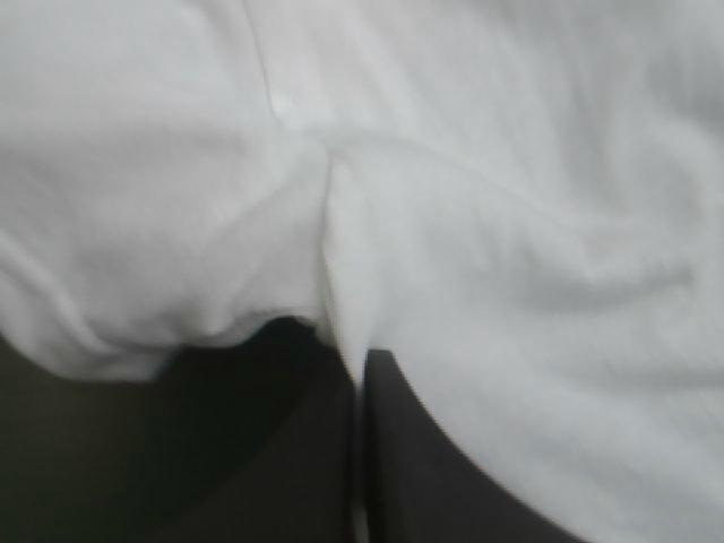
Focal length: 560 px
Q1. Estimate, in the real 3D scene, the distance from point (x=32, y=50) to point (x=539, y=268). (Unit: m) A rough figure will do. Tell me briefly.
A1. Point (x=32, y=50) and point (x=539, y=268) sit about 0.14 metres from each other.

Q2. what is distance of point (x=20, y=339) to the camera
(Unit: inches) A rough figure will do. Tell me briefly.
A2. From the viewpoint of this photo, point (x=20, y=339) is 6 inches away.

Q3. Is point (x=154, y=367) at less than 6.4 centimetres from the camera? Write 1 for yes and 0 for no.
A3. 0

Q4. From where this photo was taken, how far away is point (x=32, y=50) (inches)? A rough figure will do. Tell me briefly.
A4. Looking through the camera, point (x=32, y=50) is about 5 inches away.

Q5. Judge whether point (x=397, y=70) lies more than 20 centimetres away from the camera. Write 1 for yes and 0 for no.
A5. 0

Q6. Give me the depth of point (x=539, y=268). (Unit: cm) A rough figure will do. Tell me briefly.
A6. From where the picture was taken, point (x=539, y=268) is about 15 centimetres away.

